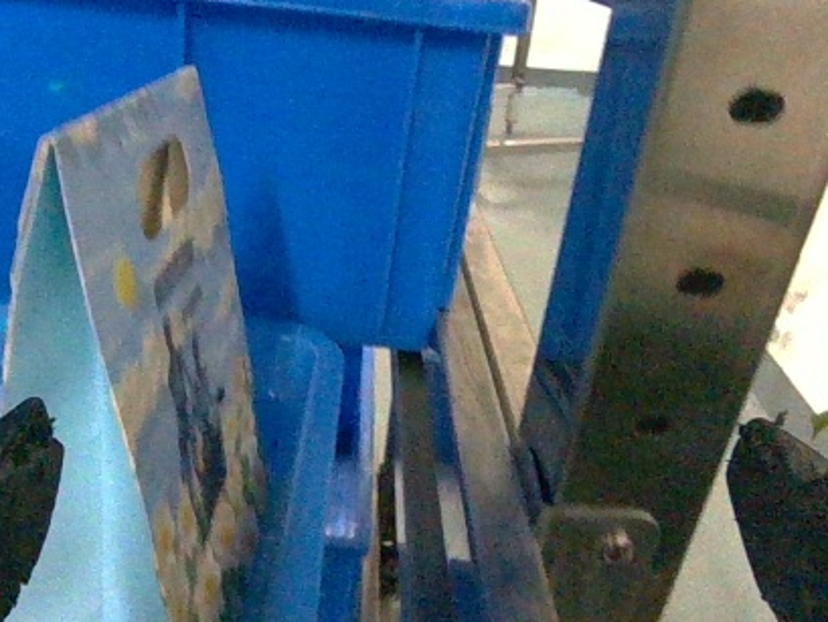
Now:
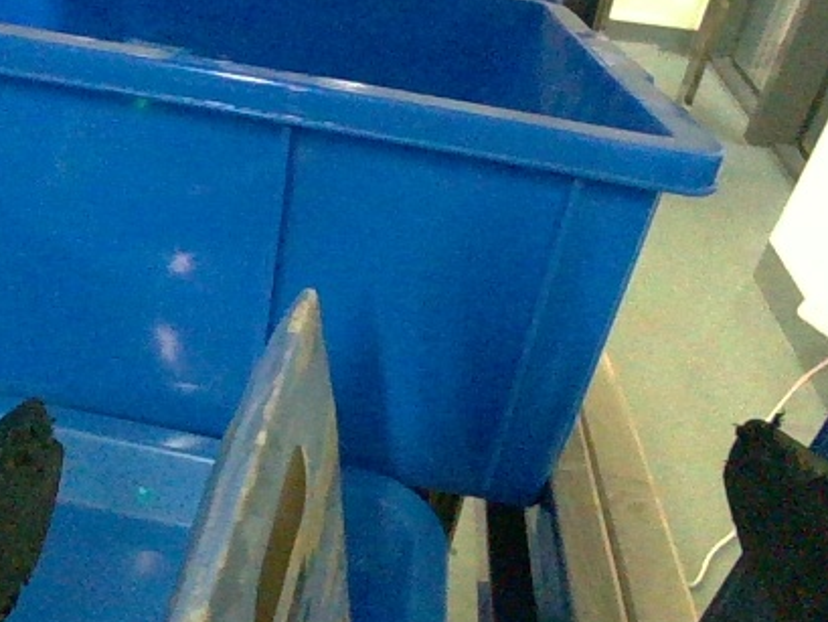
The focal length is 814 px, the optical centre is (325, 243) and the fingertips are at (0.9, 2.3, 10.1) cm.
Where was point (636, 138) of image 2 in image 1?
out of view
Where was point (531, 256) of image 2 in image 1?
[392, 107]
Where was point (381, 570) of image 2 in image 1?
[289, 396]
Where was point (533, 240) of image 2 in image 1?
[393, 93]
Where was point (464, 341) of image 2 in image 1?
[347, 188]
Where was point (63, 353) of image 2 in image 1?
[7, 236]
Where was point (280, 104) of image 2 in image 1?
out of view
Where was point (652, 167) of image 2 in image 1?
[475, 12]
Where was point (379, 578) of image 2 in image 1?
[288, 403]
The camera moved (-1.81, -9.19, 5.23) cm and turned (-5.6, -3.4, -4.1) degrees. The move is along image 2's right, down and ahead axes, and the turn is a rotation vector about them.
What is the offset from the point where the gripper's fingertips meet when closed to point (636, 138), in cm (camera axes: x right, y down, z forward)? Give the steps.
Match in image 1: out of view, so can't triangulate
Estimated depth ~ 26.3 cm
Right of the camera = (x - centre x) * depth / focal length = (636 - 325) * 26.3 / 814 = 10.0 cm
Down from the camera = (y - centre y) * depth / focal length = (138 - 243) * 26.3 / 814 = -3.4 cm
From the fingertips = (right, down, depth) - fingertips = (10.0, -3.4, 26.3) - (0.9, 2.3, 10.1) = (9.1, -5.7, 16.2) cm
Would closing now pinch that exact spot? no
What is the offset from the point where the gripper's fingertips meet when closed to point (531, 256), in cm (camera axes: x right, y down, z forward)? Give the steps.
Match in image 1: (392, 107)
Lens distortion: small
Without the rotation = (392, 107) rotated by (5.6, 3.4, 4.1) degrees = (456, 29)
Parallax in y = 29 - 256 = -227 px
Pixels from centre = 29 - 243 = -214 px
Depth = (focal length * move down - pixels from centre * move ahead) / parallax = (814 * (-9.19) - (-214) * 5.23) / (-227) = (-7480.66 - (-1119.22)) / (-227) = -6361.44 / (-227) = 28.0 cm
Right of the camera = (x - centre x) * depth / focal length = (531 - 325) * 28.0 / 814 = 7.1 cm
Down from the camera = (y - centre y) * depth / focal length = (256 - 243) * 28.0 / 814 = 0.4 cm
From the fingertips = (right, down, depth) - fingertips = (7.1, 0.4, 28.0) - (0.9, 2.3, 10.1) = (6.2, -1.9, 17.9) cm
Would closing now pinch that exact spot? no
